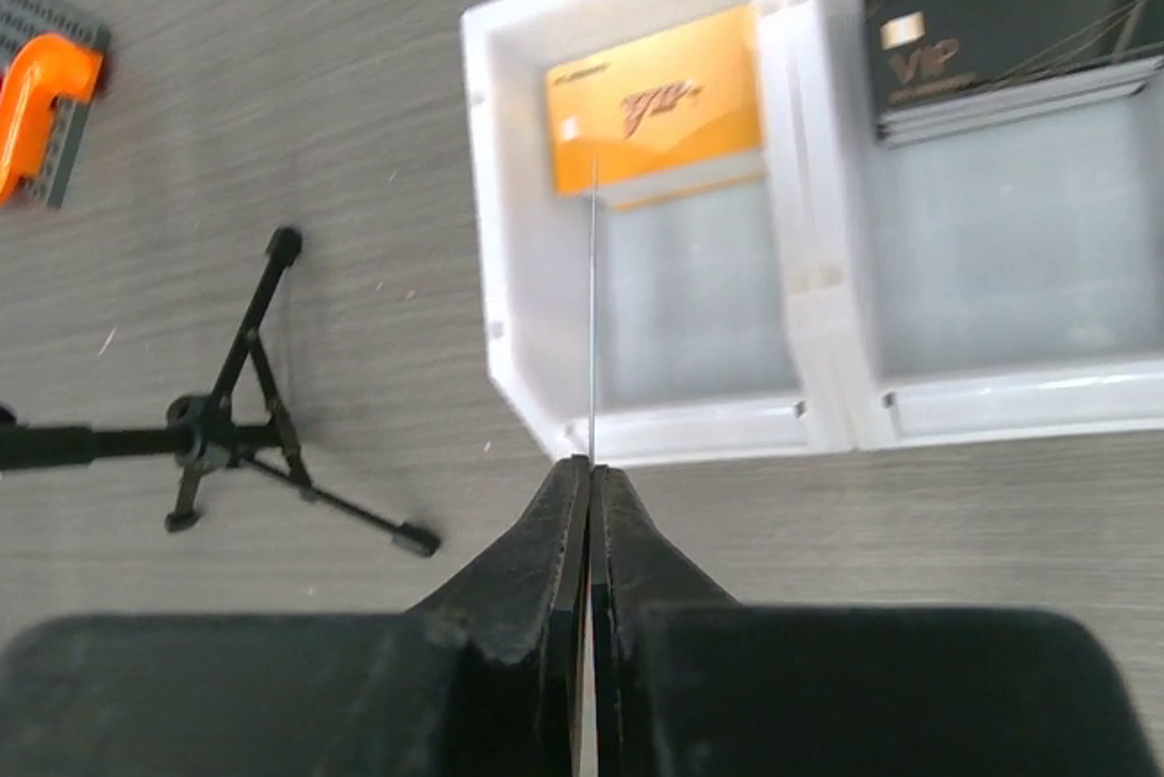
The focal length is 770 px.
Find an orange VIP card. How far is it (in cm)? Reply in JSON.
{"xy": [652, 109], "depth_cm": 30.2}
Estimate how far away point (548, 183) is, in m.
0.322
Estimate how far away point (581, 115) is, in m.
0.315
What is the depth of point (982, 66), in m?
0.250
